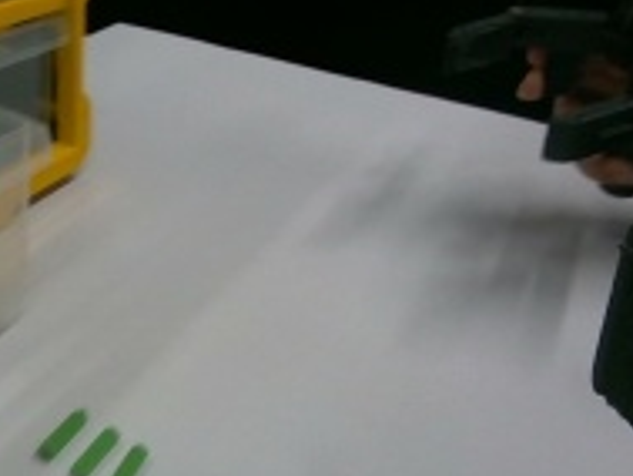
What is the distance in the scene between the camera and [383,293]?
0.396 meters

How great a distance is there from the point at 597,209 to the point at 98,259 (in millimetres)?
332

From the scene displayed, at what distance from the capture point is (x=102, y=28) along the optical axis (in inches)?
31.63

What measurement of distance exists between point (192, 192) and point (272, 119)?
0.140 meters

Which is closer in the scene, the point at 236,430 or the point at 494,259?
the point at 236,430

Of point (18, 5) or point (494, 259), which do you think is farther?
point (494, 259)

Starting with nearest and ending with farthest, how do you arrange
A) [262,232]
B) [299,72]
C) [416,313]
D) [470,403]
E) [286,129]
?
[470,403] → [416,313] → [262,232] → [286,129] → [299,72]

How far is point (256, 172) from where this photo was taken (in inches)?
19.13

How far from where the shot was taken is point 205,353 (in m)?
0.328

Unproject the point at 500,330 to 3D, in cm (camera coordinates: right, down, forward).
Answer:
(8.9, 4.5, 38.7)

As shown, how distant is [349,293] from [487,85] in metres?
0.366

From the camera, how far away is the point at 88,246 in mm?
380

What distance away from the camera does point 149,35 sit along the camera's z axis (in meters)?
0.693

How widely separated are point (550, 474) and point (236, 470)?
0.412 ft

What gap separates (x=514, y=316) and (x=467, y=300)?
24 millimetres

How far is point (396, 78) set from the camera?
0.718m

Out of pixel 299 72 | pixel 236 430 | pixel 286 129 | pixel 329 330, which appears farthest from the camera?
pixel 299 72

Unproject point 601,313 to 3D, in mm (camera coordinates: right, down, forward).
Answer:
(145, 39, 417)

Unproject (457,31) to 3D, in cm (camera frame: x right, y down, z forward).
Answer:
(7.4, -11.3, 41.6)

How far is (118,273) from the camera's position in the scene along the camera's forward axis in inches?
14.40

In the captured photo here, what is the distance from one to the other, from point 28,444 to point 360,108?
1.372ft

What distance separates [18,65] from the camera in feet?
1.205
